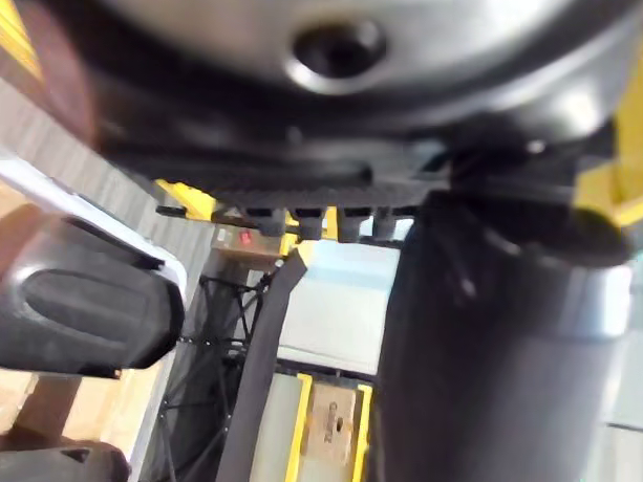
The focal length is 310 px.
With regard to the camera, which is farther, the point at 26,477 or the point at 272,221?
the point at 26,477

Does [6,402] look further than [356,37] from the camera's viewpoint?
Yes

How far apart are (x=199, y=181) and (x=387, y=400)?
0.196 feet

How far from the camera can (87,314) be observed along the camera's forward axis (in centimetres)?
35.0

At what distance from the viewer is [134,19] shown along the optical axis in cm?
4.3

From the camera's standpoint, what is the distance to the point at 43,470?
0.299 metres

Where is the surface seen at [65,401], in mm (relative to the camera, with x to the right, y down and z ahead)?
(-298, 188, 362)

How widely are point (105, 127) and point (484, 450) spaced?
7.9 centimetres

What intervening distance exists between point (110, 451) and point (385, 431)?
49.6cm

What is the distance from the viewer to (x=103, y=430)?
0.410 meters

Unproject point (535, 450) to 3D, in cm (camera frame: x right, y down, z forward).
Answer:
(3.3, 3.2, 4.5)

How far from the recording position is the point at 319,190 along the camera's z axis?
0.067m

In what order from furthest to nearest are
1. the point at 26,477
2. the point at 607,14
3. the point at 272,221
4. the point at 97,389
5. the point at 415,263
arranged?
the point at 97,389 → the point at 26,477 → the point at 272,221 → the point at 415,263 → the point at 607,14

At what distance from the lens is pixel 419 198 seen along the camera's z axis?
0.221 feet

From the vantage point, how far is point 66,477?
32.4 centimetres

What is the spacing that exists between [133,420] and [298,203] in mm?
563

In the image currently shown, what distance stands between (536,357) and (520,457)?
0.055ft

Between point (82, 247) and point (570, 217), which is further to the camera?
point (82, 247)

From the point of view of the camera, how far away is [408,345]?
0.060 m

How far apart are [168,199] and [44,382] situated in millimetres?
1184

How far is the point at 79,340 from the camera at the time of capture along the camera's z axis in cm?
34.3

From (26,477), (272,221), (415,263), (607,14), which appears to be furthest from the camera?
(26,477)

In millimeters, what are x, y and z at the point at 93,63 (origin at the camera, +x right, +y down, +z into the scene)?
(-32, -25, 46)
